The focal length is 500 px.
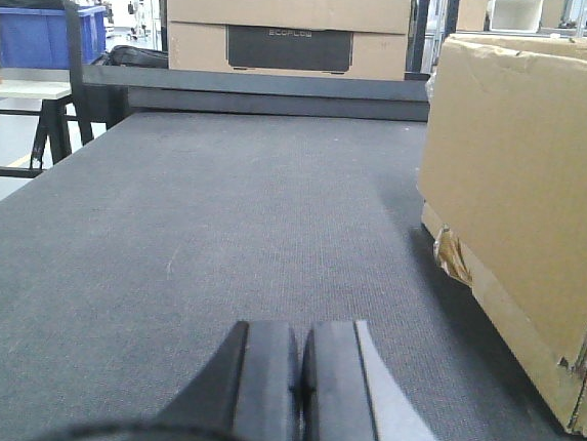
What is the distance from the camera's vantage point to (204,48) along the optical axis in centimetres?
93.3

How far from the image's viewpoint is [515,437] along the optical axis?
11.54 inches

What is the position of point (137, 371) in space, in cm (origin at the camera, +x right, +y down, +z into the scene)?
(-9.9, 9.6, 32.7)

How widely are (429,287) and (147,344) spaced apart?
0.23m

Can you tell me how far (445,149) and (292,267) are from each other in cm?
17.4

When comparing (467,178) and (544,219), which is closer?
(544,219)

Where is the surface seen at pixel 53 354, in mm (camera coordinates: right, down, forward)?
(-158, 88, 340)

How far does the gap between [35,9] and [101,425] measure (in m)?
1.28

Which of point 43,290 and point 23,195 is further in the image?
point 23,195

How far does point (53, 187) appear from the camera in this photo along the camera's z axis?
61.3 centimetres

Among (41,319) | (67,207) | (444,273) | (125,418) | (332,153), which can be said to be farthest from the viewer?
(332,153)

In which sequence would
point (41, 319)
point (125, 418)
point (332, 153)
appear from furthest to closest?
point (332, 153)
point (41, 319)
point (125, 418)

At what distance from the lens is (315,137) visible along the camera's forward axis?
0.85 meters

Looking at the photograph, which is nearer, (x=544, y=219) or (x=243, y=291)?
(x=544, y=219)

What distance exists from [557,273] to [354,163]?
47.5 centimetres

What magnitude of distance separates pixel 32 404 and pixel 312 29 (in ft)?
2.65

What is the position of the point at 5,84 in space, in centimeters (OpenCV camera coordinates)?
(-71.2, -33.6, 125.7)

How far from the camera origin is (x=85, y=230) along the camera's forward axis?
50.6 centimetres

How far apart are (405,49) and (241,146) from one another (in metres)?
0.40

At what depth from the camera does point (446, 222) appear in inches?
18.13

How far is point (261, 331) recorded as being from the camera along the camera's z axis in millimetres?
96

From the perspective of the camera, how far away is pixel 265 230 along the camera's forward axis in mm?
523

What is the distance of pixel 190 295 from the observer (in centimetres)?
40.7
